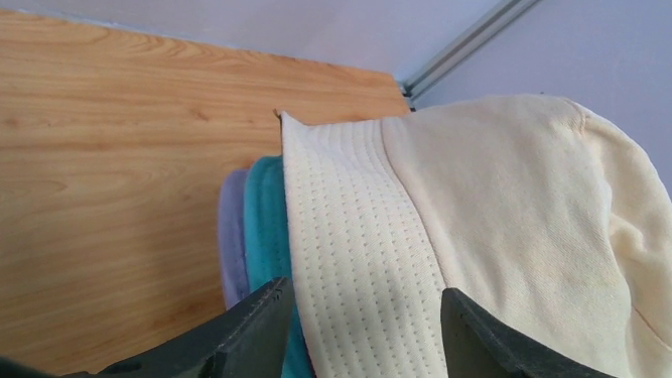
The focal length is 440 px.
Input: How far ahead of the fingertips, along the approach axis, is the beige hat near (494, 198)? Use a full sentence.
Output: Only counting the approach direction, the beige hat near (494, 198) is forward of the fingertip plane by 59 millimeters.
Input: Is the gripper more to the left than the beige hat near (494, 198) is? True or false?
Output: true
